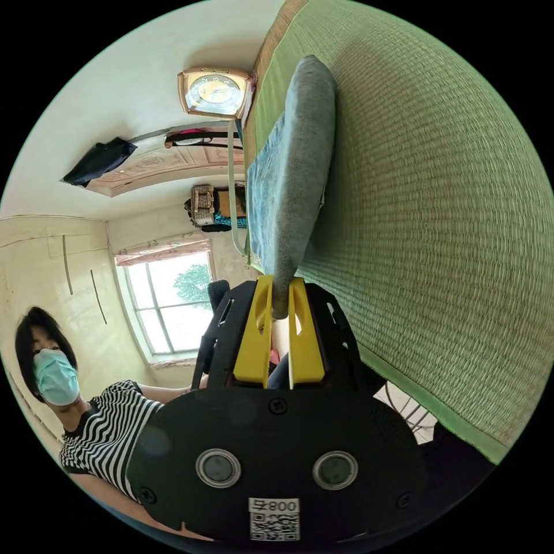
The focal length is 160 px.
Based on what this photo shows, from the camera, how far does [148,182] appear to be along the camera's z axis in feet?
3.594

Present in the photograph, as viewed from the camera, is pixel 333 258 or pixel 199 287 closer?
pixel 333 258

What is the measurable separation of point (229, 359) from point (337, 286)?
0.123 metres

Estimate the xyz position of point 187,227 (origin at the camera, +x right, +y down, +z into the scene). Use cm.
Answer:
(-134.1, -76.2, 202.4)

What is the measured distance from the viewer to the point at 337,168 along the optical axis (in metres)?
0.119

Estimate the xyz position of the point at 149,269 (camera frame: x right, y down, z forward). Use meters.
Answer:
(-2.197, -0.181, 2.178)

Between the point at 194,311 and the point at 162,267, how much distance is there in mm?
926

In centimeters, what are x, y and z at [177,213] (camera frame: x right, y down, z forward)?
(-147.4, -95.4, 192.0)

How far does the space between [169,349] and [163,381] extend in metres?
0.793

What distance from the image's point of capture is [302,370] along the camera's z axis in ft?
0.203

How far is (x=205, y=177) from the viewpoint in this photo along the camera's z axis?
50.86 inches

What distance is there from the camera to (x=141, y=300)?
2300 millimetres

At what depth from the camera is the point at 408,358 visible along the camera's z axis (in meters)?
0.085

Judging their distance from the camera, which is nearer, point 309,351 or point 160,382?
point 309,351

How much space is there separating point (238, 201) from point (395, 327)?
193.9 centimetres

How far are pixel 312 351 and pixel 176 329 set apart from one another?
3354 mm

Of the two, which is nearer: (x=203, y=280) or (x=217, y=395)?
(x=217, y=395)

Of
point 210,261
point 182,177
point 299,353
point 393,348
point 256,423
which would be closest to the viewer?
point 256,423

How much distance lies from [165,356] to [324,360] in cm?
378.8

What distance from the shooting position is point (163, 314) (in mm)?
2465

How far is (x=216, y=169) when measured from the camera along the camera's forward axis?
1281 mm

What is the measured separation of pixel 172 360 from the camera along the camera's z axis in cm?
253.2

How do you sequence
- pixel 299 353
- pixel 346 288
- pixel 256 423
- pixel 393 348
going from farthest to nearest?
1. pixel 346 288
2. pixel 393 348
3. pixel 299 353
4. pixel 256 423
